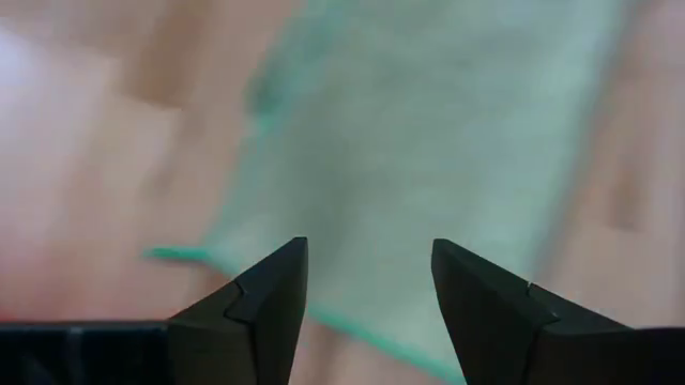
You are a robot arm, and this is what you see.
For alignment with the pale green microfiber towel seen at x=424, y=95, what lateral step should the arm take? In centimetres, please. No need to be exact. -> right: 4 cm
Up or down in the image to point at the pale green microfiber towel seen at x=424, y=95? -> up
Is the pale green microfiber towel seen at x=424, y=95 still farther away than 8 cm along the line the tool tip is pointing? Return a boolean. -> true
